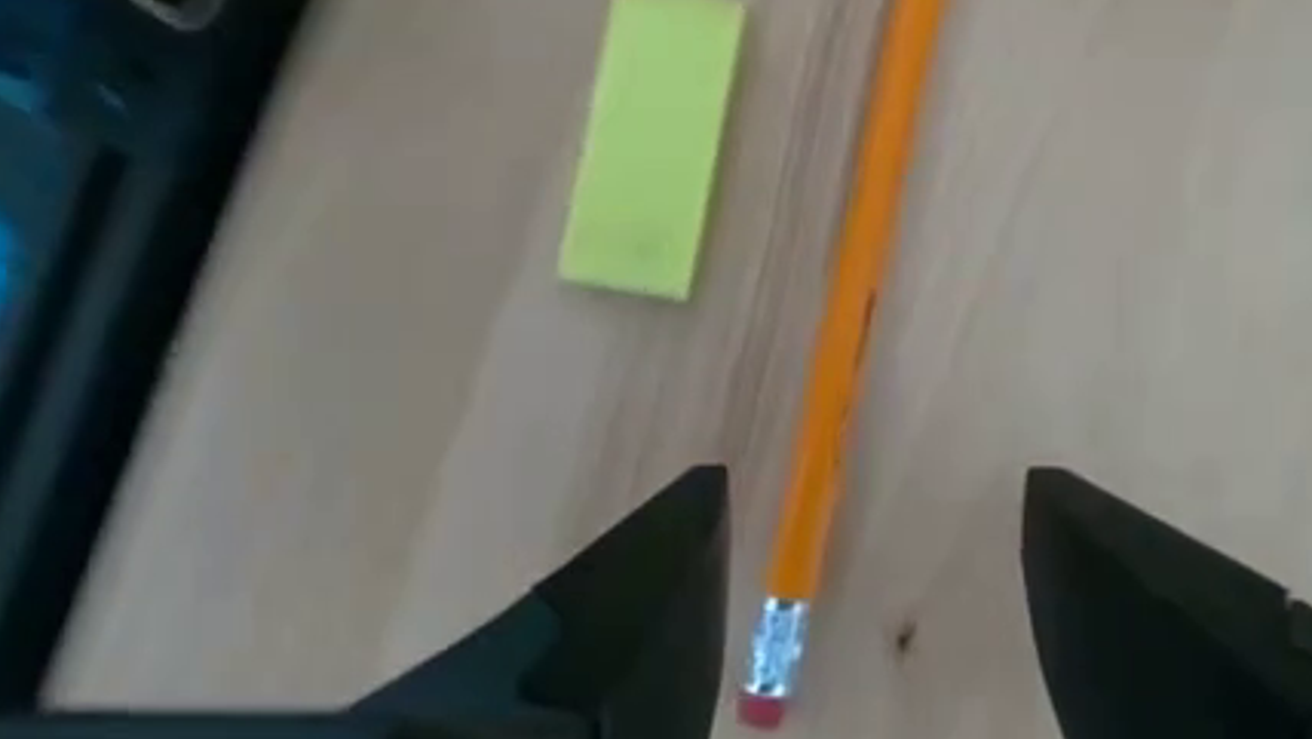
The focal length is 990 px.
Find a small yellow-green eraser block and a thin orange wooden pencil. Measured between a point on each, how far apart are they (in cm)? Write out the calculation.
Small yellow-green eraser block: at (663, 78), depth ≈ 15.1 cm
Thin orange wooden pencil: at (875, 170), depth ≈ 15.2 cm
Gap in the image plane ≈ 3.5 cm
Depth gap = 15.2 − 15.1 = 0.1 cm
Total distance = √(gap in the image plane² + depth gap²) = √(3.5² + 0.1²) = 3.5 cm
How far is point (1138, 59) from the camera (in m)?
0.154
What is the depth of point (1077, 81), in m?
0.154
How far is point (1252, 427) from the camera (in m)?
0.148
